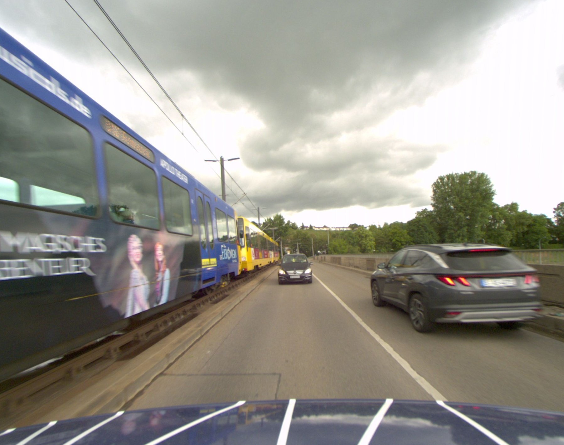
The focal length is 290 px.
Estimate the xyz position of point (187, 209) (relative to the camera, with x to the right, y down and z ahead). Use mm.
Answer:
(-2240, -286, 7029)

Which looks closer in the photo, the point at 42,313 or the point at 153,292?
the point at 42,313

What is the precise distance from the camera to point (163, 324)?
618 centimetres

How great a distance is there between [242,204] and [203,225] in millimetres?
15822

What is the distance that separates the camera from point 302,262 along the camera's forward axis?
1625cm

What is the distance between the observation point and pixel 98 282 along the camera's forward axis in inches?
141

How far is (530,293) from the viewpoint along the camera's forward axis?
129 inches

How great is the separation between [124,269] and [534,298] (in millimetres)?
5329

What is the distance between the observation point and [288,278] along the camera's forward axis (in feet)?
46.0

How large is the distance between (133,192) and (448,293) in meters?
7.63

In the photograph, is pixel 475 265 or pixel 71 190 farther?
pixel 71 190

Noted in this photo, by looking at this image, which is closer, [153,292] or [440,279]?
[440,279]

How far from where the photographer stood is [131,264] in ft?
14.2

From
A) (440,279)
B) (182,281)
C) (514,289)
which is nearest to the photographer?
(514,289)

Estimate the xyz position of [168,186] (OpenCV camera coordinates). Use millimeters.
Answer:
(-2289, -702, 6024)

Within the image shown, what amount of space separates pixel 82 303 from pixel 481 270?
495cm

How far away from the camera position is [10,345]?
2388 mm

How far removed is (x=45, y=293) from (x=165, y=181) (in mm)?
3501

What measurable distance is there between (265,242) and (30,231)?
2304 cm

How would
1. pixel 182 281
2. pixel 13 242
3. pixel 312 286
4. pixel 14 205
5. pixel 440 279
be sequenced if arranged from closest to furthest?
pixel 13 242 < pixel 14 205 < pixel 440 279 < pixel 182 281 < pixel 312 286

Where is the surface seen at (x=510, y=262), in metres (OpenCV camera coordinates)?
(3.07, 0.53, 3.70)

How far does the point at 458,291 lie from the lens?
3.86 m

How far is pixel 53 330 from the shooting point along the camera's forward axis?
2810mm
